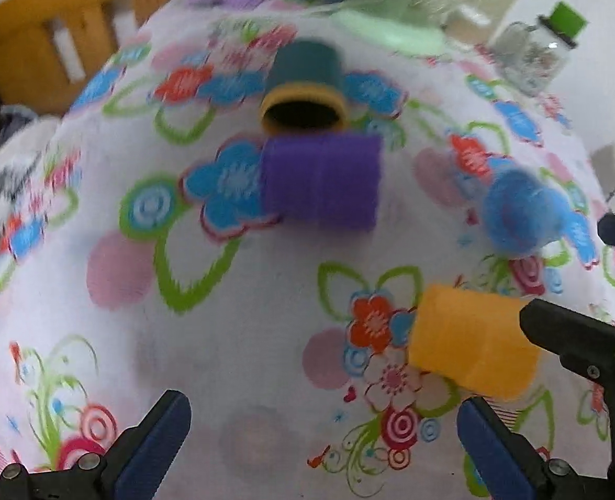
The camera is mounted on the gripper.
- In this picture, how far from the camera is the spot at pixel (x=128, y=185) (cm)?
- approx. 22.6 centimeters
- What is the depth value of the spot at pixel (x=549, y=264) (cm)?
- approx. 25.2 centimeters
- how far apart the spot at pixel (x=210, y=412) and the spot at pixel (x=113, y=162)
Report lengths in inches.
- approx. 8.5 inches
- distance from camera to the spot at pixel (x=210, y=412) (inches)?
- approx. 6.6 inches
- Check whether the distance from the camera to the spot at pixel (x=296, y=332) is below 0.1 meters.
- no
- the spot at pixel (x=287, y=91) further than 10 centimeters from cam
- yes
